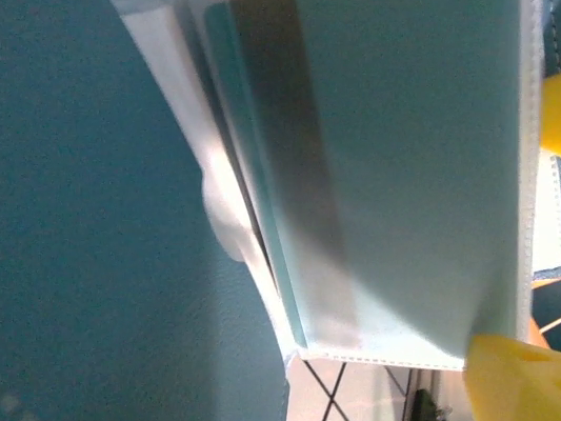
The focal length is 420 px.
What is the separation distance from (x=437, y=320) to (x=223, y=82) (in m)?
0.080

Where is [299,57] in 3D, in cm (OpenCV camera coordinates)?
(0.4, -3.2, 8.6)

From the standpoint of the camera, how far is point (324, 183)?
10.0 cm

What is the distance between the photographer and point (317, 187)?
0.101 m

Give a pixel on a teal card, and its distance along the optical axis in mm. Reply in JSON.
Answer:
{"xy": [408, 159], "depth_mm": 89}

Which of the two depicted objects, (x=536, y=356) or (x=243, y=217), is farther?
(x=243, y=217)

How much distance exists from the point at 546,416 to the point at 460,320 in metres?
0.040

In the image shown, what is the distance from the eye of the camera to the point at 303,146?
0.097 m

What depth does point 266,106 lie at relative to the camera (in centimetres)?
9.5

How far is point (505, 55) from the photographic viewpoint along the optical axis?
2.90 inches

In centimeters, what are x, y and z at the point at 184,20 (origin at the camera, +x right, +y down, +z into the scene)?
(-2.1, -4.2, 9.2)

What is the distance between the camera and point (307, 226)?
4.27 inches

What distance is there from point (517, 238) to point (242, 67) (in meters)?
0.072

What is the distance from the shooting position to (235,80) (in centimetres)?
9.6

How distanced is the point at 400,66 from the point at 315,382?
307 millimetres

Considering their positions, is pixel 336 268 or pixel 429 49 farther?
pixel 336 268

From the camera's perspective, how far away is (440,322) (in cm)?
10.6

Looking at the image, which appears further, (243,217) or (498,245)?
(243,217)
